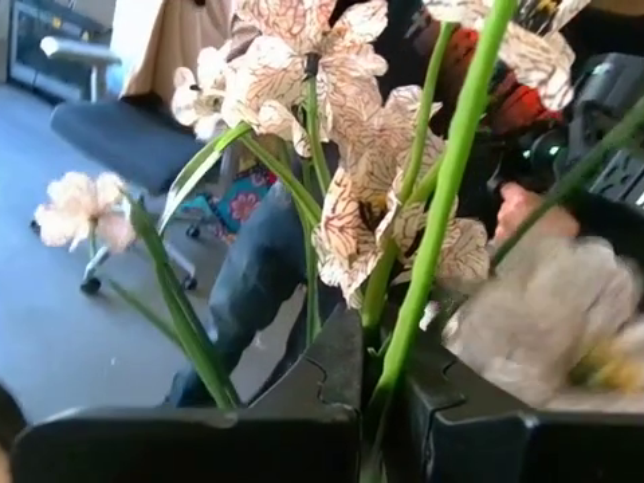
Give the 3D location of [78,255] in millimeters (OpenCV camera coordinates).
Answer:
(-976, 56, 1741)

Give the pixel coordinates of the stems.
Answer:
(432,230)

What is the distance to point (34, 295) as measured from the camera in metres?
1.50

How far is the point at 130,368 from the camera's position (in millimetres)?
1423

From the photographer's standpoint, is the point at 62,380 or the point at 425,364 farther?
the point at 62,380

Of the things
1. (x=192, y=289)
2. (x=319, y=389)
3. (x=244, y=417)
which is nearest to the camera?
(x=244, y=417)

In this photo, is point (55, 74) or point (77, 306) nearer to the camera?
point (77, 306)

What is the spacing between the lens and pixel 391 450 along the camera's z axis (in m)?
0.08

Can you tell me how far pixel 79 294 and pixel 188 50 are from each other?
0.98 metres

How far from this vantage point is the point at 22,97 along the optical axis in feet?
8.63

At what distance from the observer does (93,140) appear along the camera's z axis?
1446 mm

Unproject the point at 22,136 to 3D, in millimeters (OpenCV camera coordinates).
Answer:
(-1568, -551, 2273)

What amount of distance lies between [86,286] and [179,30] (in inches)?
39.65

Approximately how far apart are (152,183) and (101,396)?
681 mm

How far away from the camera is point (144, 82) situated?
170.6cm

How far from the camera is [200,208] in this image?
2.12 metres

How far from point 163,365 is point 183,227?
857 millimetres

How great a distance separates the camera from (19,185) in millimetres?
1934
